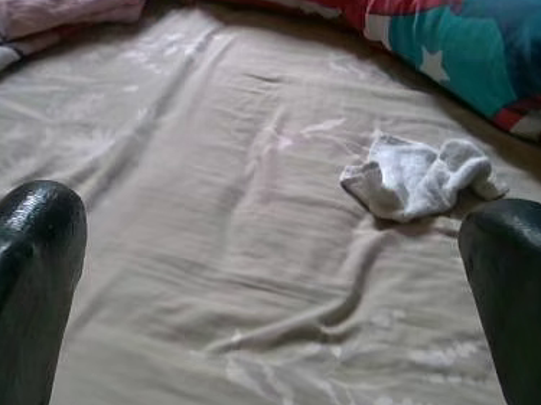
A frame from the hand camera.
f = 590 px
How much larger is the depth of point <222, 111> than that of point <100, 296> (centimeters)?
approximately 27.6 cm
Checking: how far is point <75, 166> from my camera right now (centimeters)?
approximately 70.4 cm
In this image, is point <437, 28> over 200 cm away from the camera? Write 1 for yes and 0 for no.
0
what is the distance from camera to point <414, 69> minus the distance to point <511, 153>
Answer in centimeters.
approximately 15.2 cm
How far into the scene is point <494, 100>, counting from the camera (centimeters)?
approximately 77.1 cm
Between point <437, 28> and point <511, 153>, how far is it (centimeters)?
approximately 20.5 cm
